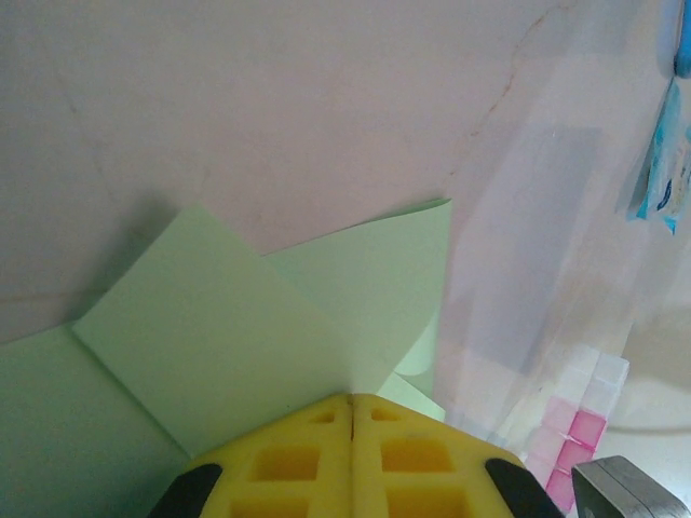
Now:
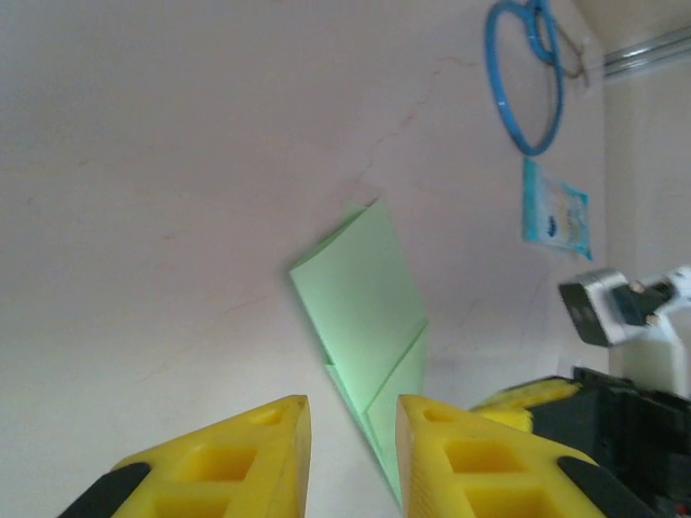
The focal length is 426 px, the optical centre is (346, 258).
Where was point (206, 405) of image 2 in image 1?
out of view
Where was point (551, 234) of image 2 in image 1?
[659, 206]
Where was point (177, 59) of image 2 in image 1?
out of view
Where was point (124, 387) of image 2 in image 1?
out of view
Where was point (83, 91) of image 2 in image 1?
out of view
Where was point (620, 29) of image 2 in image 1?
out of view
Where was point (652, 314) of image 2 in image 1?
out of view
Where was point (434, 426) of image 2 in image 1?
on the gripper
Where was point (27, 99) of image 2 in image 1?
out of view
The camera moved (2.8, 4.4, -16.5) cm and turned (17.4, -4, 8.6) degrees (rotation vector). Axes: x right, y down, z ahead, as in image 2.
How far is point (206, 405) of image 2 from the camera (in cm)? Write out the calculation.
Same point in image 1: out of view, so can't triangulate
Depth by eye: about 19.5 cm
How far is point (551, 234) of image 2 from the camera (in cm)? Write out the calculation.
Same point in image 1: (659, 206)
Lens distortion: small
With the camera's turn undone = (659, 206) rotated by (-17.4, 4, -8.6) degrees = (702, 285)
Shift in x = 702 - 551 = 151 px
Pixels from centre = 702 - 346 = 356 px
Depth = (focal length * move right - pixels from centre * move ahead) / shift = (426 * 2.8 - 356 * (-16.5)) / 151 = (1192.8 - (-5874)) / 151 = 7066.8 / 151 = 46.8 cm
